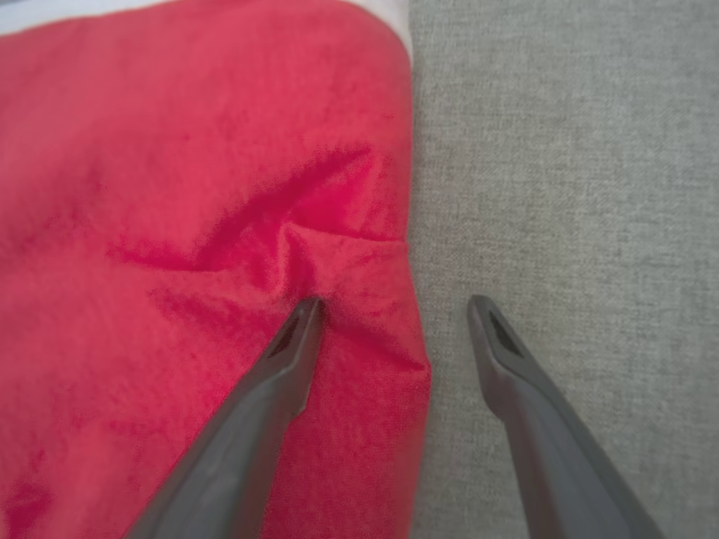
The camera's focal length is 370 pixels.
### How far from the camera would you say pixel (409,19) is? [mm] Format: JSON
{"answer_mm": 120}

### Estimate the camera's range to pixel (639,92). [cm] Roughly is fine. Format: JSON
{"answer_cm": 9}

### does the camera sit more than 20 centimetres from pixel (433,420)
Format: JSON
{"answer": false}

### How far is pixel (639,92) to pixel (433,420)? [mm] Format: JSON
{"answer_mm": 101}

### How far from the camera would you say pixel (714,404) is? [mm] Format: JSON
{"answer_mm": 69}

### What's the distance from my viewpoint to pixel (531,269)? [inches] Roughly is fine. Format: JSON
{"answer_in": 4}

